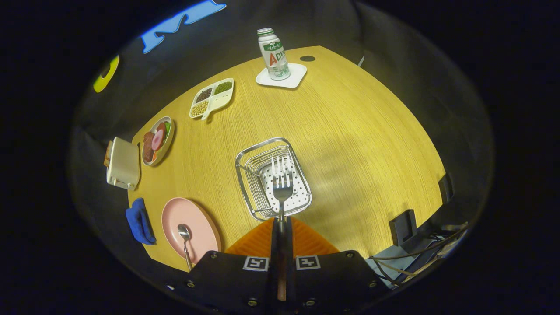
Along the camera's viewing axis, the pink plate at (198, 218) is 25.7 cm out.
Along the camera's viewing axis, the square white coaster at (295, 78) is 33.2 cm out.
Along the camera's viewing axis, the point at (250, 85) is 36.9 cm out.
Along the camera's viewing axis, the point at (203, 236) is 24.5 cm out.
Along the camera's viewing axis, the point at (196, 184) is 29.3 cm out.
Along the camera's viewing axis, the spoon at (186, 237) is 24.3 cm out.
